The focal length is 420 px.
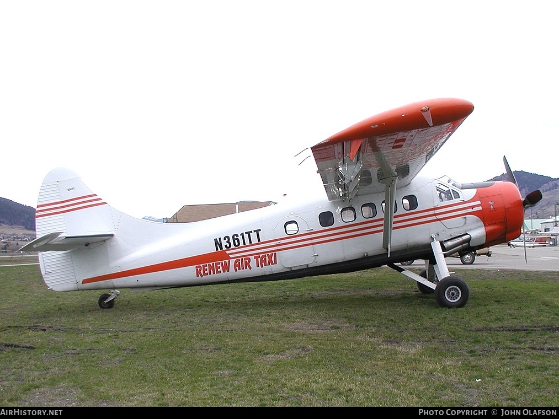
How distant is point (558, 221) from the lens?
72.5 metres

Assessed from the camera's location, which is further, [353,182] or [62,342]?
[353,182]

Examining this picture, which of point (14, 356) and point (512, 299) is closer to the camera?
point (14, 356)

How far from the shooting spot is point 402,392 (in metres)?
4.38

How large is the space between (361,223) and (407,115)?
445cm

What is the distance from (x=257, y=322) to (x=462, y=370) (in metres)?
4.41

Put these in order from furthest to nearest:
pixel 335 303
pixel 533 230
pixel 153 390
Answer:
pixel 533 230 > pixel 335 303 > pixel 153 390

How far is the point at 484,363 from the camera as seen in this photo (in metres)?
5.32

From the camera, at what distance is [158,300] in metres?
12.0

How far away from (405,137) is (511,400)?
13.2 feet

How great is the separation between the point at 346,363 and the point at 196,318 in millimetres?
4540

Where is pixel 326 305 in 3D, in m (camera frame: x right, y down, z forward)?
(1.16, 2.37, 10.29)

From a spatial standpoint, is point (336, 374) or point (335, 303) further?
point (335, 303)

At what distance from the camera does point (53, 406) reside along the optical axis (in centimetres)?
439

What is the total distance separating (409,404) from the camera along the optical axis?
13.3 feet

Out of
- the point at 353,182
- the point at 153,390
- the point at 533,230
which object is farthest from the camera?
the point at 533,230

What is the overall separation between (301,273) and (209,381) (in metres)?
5.35

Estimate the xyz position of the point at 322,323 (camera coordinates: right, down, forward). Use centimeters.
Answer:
(85, 224, 818)

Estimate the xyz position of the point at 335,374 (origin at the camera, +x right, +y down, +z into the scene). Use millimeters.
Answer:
(678, 2009, 5051)

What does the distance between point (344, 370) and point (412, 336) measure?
2149 millimetres

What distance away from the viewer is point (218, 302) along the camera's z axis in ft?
37.0

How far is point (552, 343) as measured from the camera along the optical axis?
6.12 meters

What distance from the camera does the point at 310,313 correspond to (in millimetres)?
9266
